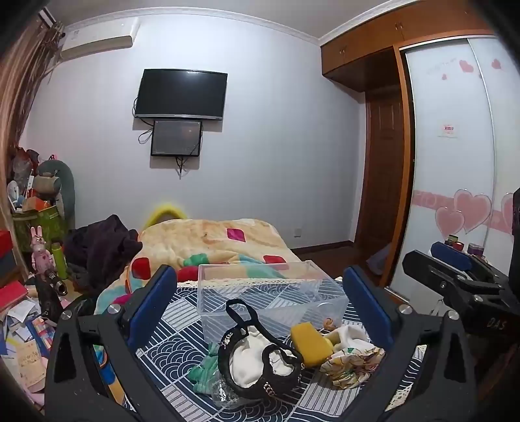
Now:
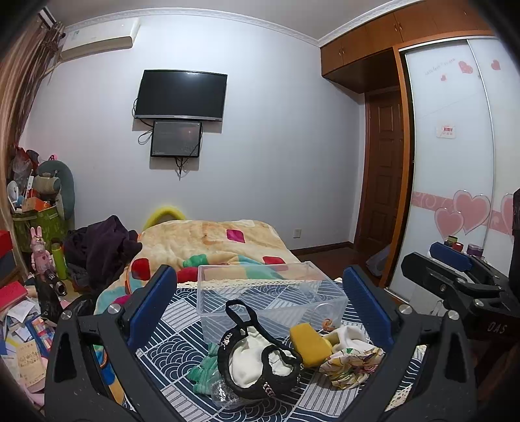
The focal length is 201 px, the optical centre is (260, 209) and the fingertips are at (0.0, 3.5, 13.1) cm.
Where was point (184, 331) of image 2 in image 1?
[185, 331]
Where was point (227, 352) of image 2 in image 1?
[228, 351]
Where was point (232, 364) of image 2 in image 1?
[232, 364]
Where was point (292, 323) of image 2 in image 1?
[293, 322]
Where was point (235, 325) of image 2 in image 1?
[236, 325]
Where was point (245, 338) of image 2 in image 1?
[246, 338]
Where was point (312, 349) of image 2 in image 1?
[313, 349]
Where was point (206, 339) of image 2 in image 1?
[206, 338]
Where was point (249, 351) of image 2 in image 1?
[250, 350]
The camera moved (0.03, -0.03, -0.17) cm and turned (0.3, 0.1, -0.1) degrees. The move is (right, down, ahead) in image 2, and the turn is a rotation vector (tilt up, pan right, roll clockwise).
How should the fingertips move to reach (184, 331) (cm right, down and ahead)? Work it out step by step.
Same point in image 1: (185, 331)
Lens distortion: too large to triangulate
Depth by eye ≈ 27.6 cm
Right of the camera ≈ -12.9 cm
Down from the camera ≈ 20.7 cm
Offset = (right, down, depth) - fingertips = (-12.9, 20.7, 27.6) - (0.0, 3.5, 13.1) = (-12.9, 17.2, 14.5) cm
Would closing now pinch that exact spot? no
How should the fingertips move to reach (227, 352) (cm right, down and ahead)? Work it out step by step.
Same point in image 1: (228, 351)
Lens distortion: too large to triangulate
Depth by eye ≈ 19.5 cm
Right of the camera ≈ -4.0 cm
Down from the camera ≈ 17.2 cm
Offset = (right, down, depth) - fingertips = (-4.0, 17.2, 19.5) - (0.0, 3.5, 13.1) = (-4.0, 13.7, 6.4) cm
Would closing now pinch that exact spot? no
